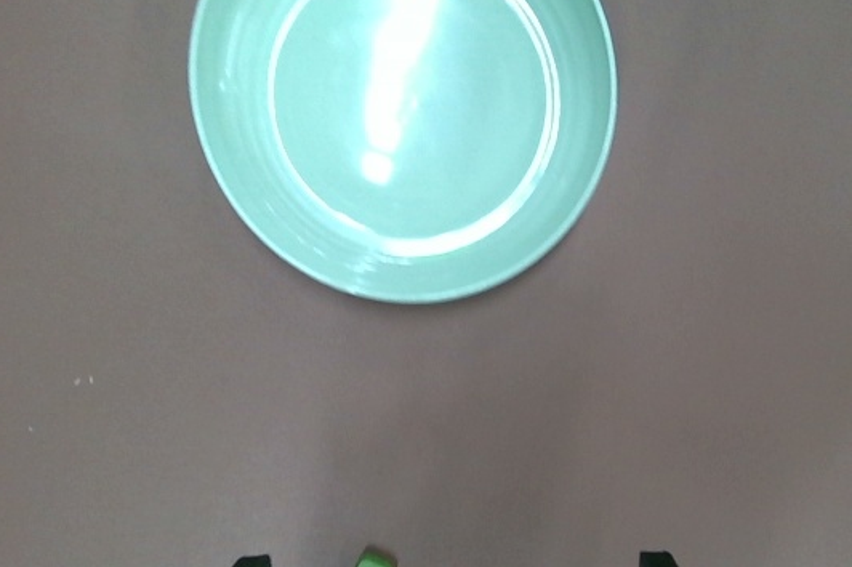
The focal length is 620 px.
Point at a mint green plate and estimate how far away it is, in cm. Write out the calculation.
Position in the image: (405, 108)
Edges: (197, 127), (612, 127)
Span in the image = 612 - 197 = 415 px
Real span ~ 19.4 cm
Distance from the camera = focal length * real span / span in the image = 620 * 19.4 / 415 = 29.0 cm
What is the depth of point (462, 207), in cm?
32.1
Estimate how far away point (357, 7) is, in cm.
30.0
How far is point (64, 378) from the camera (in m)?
0.316
